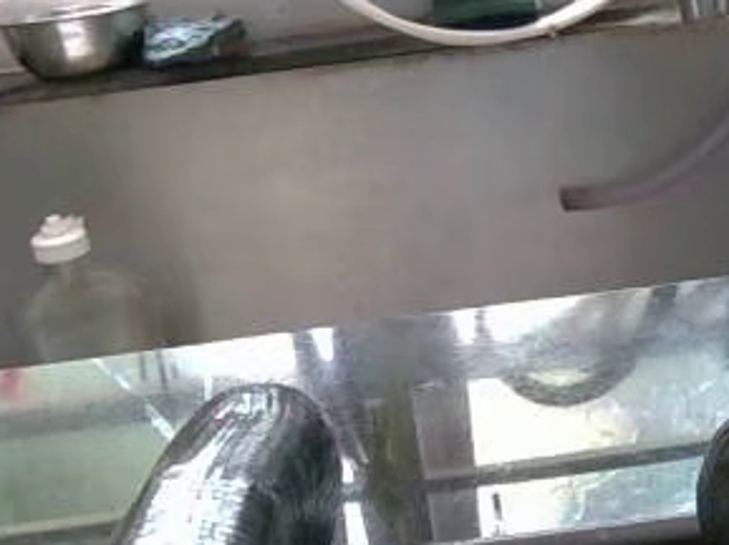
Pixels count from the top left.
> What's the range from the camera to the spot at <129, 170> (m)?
0.600
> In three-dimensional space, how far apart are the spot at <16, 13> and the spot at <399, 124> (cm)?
23.2
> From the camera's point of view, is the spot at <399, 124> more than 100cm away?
nope
